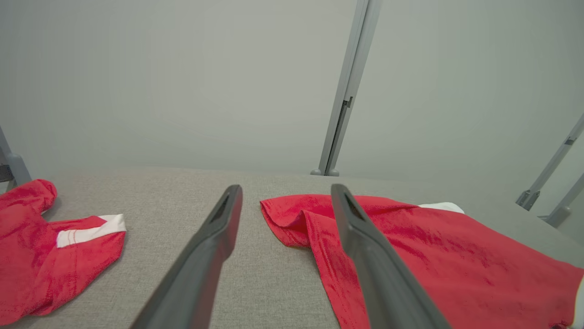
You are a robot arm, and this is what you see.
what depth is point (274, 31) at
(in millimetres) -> About 587 mm
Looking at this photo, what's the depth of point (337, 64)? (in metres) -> About 0.653 m
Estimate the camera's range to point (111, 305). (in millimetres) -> About 205 mm
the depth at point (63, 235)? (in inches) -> About 9.4 in
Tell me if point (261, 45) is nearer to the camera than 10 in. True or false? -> False
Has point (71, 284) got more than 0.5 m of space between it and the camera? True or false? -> False
